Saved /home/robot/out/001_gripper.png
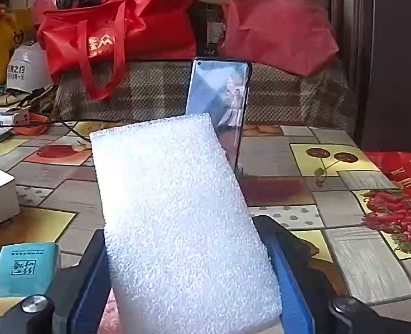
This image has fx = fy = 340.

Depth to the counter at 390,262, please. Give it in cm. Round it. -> 27 cm.
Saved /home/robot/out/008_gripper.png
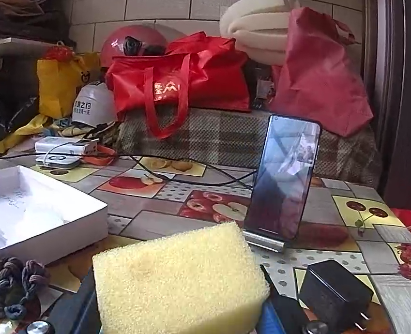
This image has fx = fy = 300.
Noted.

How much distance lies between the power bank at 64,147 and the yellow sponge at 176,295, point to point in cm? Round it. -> 64 cm.
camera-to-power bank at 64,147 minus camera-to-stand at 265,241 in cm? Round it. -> 28 cm.
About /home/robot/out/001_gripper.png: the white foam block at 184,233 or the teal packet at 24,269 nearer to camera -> The white foam block.
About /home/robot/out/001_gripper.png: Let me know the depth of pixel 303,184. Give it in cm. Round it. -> 44 cm.
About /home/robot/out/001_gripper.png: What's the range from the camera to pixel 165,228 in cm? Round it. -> 11 cm.
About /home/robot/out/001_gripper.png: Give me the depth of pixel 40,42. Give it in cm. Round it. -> 81 cm.
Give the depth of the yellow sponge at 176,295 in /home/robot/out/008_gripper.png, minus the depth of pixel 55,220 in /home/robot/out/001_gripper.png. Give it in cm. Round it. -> -25 cm.
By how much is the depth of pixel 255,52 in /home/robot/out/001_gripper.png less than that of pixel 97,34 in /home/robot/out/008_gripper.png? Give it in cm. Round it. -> 40 cm.
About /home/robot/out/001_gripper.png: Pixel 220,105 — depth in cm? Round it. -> 38 cm.
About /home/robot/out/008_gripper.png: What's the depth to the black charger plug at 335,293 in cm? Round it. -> 22 cm.
